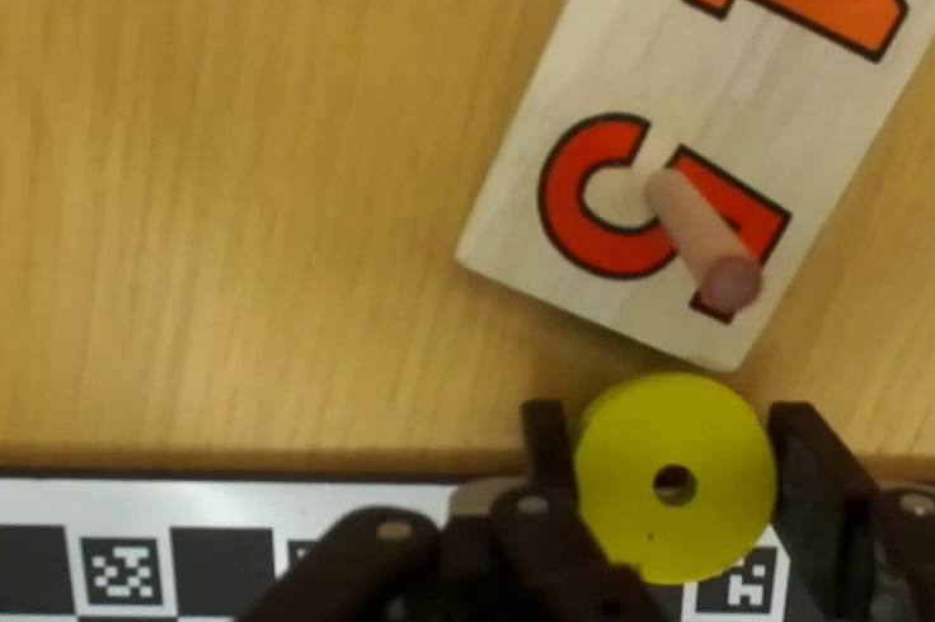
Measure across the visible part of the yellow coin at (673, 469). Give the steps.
Actual size ≈ 3.7 cm
Endpoints: (655, 374), (695, 578)
Size in pixels = √((695 − 655)² + (578 − 374)²) = 208 px
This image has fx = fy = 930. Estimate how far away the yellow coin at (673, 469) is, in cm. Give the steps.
Distance from the camera = focal length × actual size / size in pixels = 930 × 3.7 / 208 = 16.5 cm
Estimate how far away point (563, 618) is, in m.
0.095
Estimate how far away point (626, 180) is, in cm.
15.1
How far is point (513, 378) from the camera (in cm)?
17.6
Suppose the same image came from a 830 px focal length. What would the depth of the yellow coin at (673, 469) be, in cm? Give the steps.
Distance from the camera = focal length × actual size / size in pixels = 830 × 3.7 / 208 = 14.8 cm
